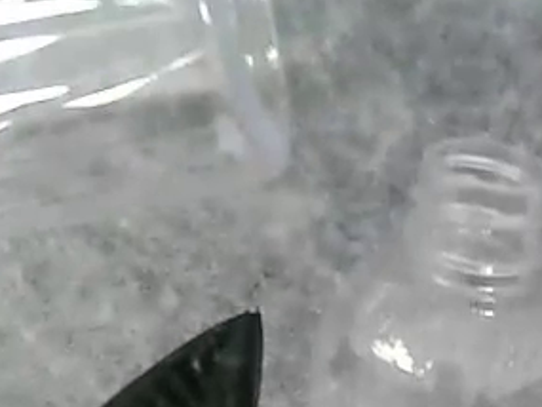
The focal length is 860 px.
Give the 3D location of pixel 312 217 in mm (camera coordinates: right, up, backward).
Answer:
(7, -2, -146)

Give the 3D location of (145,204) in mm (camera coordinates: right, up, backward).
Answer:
(-21, 0, -150)

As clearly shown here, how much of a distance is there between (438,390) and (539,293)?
0.94 inches

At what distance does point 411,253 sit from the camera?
0.14m

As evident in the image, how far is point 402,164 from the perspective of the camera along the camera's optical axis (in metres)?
0.14

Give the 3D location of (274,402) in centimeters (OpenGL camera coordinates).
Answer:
(0.1, -3.7, -15.9)

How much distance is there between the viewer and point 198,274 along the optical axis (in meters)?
0.15

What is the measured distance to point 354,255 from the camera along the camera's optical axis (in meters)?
0.15

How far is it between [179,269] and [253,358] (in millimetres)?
34

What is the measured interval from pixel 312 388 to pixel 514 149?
0.06m

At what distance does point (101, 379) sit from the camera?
0.17 m

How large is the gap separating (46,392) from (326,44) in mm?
87

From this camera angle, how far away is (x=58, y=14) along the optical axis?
0.453ft

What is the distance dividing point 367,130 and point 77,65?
0.05 m

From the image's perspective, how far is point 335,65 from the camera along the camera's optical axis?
0.443 ft

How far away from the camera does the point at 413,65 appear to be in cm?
13.3

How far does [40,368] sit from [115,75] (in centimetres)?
6.0

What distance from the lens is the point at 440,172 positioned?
5.51 inches
